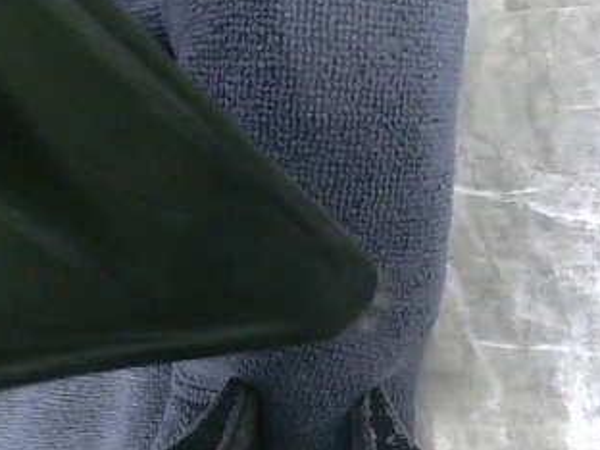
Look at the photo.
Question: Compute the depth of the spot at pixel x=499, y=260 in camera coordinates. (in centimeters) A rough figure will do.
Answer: 16 centimeters

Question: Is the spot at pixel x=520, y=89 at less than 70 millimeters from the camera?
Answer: No

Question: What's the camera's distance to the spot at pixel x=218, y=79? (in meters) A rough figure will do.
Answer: 0.12 meters

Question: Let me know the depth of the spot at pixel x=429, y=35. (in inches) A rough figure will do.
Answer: 5 inches

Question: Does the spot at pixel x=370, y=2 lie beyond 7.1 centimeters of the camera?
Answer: Yes

